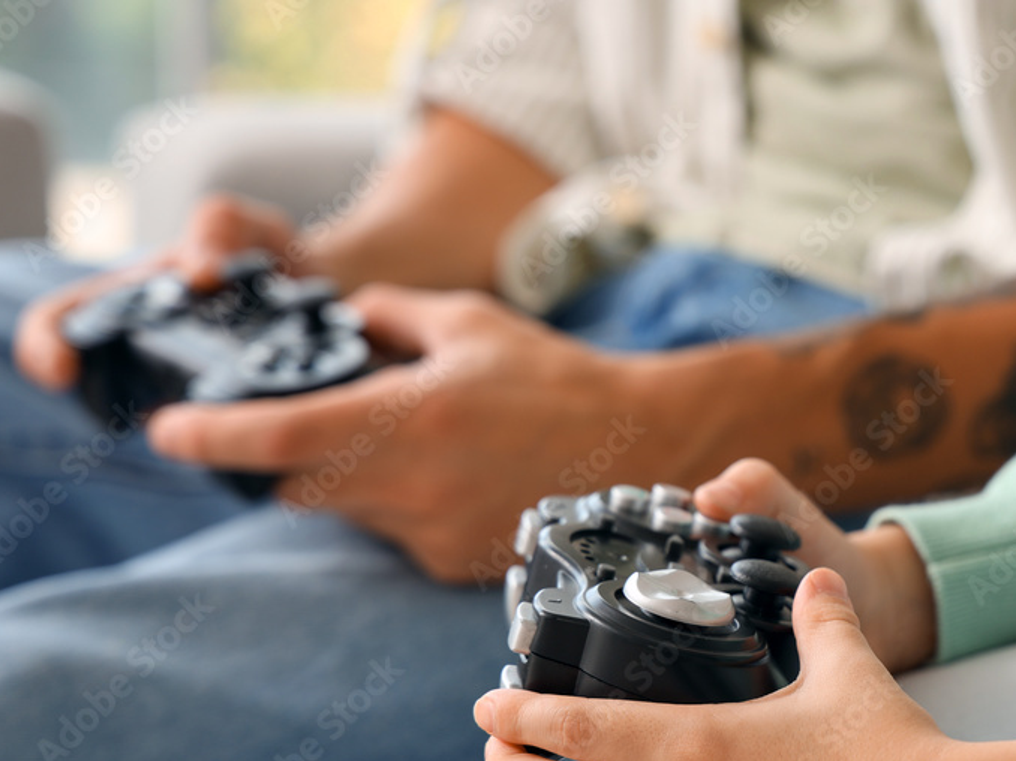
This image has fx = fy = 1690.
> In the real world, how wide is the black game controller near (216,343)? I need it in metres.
I'd say 0.138 metres.
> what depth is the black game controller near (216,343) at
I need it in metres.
Somewhere near 0.777 metres.
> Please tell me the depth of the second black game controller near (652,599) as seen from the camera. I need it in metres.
I'd say 0.473 metres.
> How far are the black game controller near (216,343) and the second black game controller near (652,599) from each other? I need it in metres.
Just about 0.381 metres.
